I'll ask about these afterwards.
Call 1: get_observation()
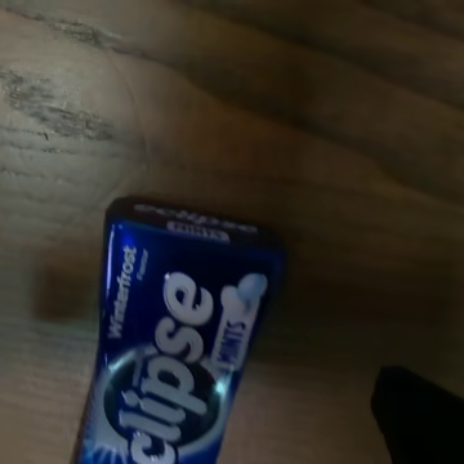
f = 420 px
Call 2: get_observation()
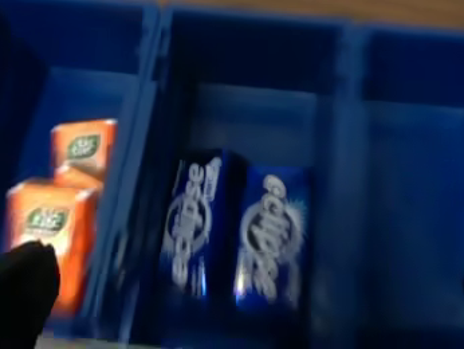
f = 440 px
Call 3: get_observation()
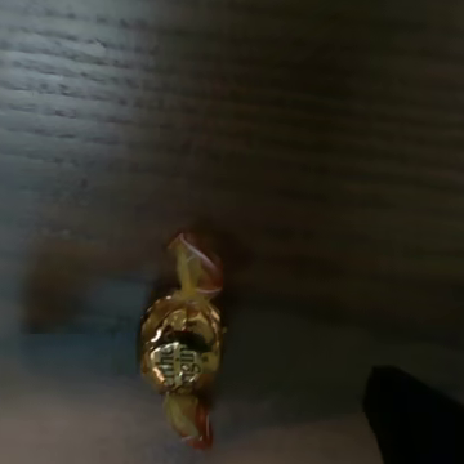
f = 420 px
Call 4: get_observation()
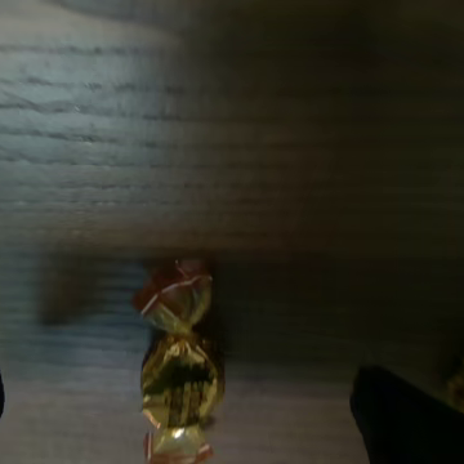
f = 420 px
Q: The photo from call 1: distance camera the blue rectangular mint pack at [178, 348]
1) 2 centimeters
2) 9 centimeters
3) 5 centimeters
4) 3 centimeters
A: 2
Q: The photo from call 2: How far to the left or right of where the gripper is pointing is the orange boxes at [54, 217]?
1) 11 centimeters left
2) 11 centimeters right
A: 1
